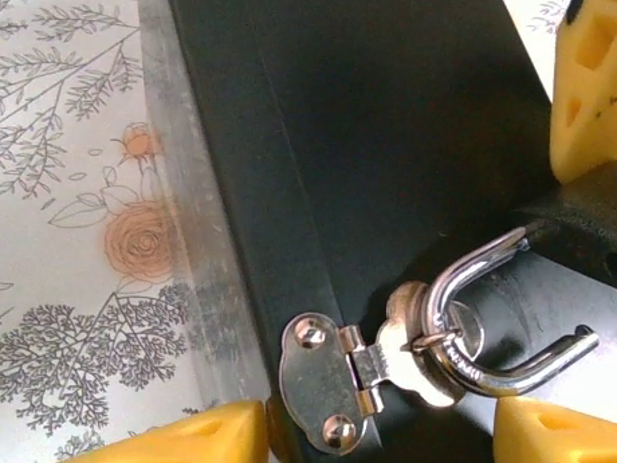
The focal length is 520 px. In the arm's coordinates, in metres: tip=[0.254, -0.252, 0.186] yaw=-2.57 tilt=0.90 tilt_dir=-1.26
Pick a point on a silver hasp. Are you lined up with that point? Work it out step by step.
Silver hasp: at (321, 384)
Going straight down, the gripper lands at: (382, 421)
Gap right in the image ≈ -0.013 m
Gap up in the image ≈ 0.006 m
Image right, in the arm's axes = (cos(yaw), sin(yaw)) = (cos(-2.57), sin(-2.57)) = (-0.841, -0.541)
Image up, in the arm's axes = (-sin(yaw), cos(yaw)) = (0.541, -0.841)
Move = gap right * image right + gap up * image up = -0.013 * (-0.841, -0.541) + 0.006 * (0.541, -0.841) = (0.014, 0.002) m
Target = tip + move = (0.254, -0.252) + (0.014, 0.002) = (0.268, -0.250) m
Length of the move = sqrt(0.014^2 + 0.002^2) = 0.014 m
Lined up (within 0.02 m)? 0.014 < 0.02, so yes
